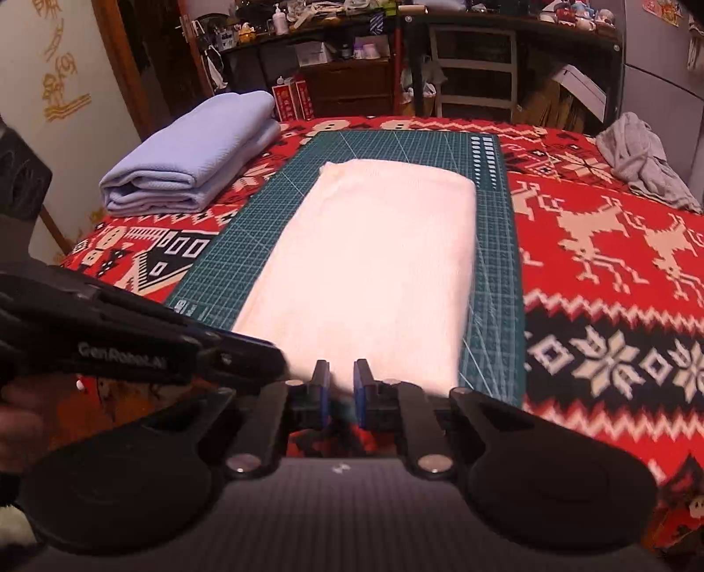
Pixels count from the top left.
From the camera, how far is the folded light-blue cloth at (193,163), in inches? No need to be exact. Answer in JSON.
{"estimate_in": 14}
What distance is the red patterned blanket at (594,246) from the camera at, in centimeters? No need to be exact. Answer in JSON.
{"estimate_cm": 23}
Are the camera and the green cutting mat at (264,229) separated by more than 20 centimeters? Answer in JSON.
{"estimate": true}
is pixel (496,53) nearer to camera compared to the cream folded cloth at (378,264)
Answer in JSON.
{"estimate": false}
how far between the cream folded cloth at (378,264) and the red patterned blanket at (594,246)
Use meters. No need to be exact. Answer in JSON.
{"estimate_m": 0.21}
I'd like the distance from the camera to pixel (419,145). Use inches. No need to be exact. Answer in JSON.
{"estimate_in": 17}
